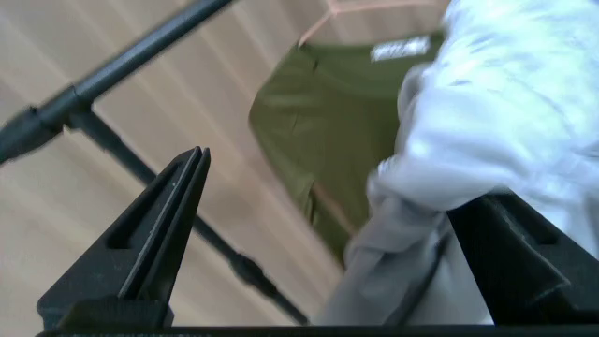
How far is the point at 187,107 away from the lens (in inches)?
24.48

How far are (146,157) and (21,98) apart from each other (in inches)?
8.75

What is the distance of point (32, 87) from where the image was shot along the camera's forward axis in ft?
1.750

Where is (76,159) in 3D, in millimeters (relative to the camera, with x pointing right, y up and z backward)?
(-430, 15, -599)

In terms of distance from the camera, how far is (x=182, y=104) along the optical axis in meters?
0.617

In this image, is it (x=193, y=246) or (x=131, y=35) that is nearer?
(x=131, y=35)

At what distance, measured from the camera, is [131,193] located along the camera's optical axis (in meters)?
0.652

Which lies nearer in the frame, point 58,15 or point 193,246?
point 58,15

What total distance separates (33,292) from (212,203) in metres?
0.424

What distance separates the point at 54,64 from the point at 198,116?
25.4 cm

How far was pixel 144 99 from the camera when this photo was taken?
1.953ft

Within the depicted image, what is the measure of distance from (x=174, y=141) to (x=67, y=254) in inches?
13.39

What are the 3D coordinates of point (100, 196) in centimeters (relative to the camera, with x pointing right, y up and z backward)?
(-40.8, -6.1, -63.9)

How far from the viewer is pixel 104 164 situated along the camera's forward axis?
0.618 metres

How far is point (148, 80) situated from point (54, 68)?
14.9cm

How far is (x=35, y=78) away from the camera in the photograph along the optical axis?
1.737 ft

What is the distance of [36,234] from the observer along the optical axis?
2.033 feet

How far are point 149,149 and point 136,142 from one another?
0.027 meters

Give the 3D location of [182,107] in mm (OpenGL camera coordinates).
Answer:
(-228, 122, -619)

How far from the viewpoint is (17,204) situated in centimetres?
58.9
